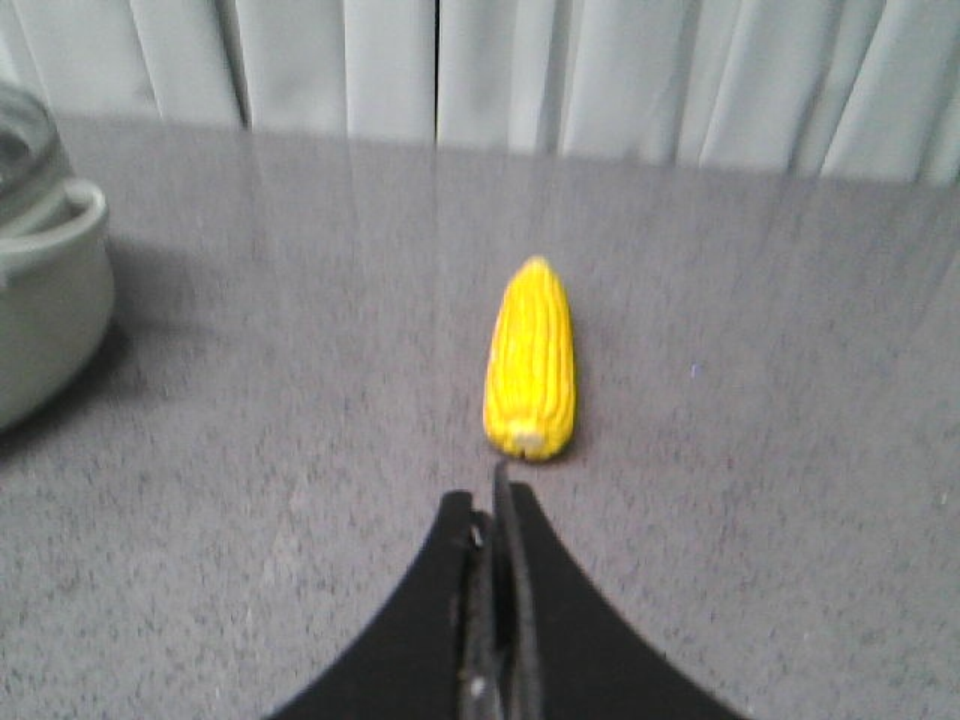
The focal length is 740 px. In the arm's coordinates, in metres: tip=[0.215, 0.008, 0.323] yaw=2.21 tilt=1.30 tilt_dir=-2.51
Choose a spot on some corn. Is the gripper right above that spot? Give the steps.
Corn: pixel (533, 359)
Spot straight below the gripper: below the picture
Gap right in the picture ≈ 0.031 m
Gap up in the picture ≈ 0.256 m
Picture right, in the arm's axes = (cos(yaw), sin(yaw)) = (cos(2.21), sin(2.21)) = (-0.597, 0.803)
Picture up, in the arm's axes = (-sin(yaw), cos(yaw)) = (-0.803, -0.597)
Move = gap right × picture right + gap up × picture up = 0.031 × (-0.597, 0.803) + 0.256 × (-0.803, -0.597) = (-0.224, -0.128) m
Goal = tip + move = (0.215, 0.008) + (-0.224, -0.128) = (-0.009, -0.120) m
Length of the move = √((-0.224)² + (-0.128)²) = 0.258 m
Lined up (within 0.02 m)? 0.258 ≥ 0.02, so no
